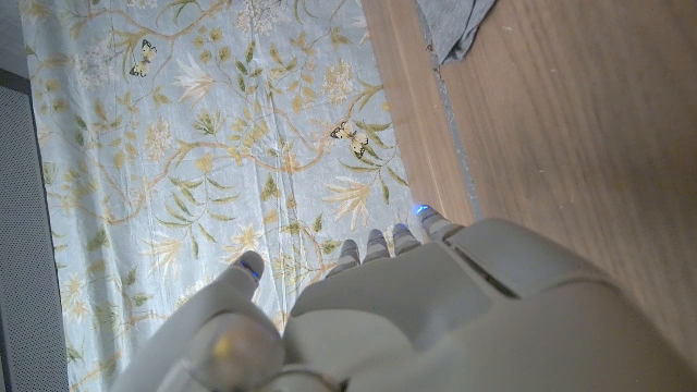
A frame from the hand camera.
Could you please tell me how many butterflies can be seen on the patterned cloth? There are two butterflies on the cloth.
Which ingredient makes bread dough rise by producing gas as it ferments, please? Yeast
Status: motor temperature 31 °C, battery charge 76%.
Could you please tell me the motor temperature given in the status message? 31 °C
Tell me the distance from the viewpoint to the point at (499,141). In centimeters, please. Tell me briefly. Somewhere near 18.1 centimeters.
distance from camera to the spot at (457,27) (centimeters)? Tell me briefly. Approximately 18.5 centimeters.
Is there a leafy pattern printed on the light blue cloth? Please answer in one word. Yes
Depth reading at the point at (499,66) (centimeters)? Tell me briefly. The camera is 16.2 centimeters from the point at (499,66).
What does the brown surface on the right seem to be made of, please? Wood, or something wood-like
